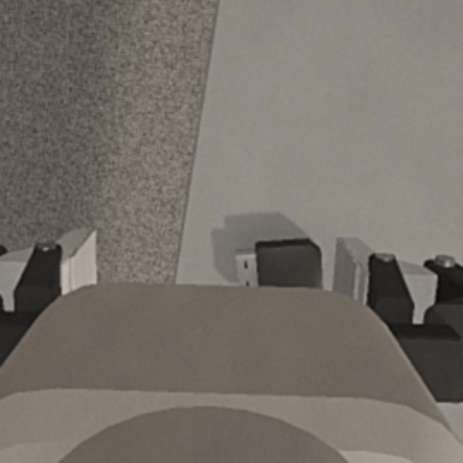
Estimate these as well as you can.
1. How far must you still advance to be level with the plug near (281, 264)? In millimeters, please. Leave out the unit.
134
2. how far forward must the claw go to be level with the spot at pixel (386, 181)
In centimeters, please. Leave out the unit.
14.0
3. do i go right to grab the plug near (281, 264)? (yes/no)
Yes.
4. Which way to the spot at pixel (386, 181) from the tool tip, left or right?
right
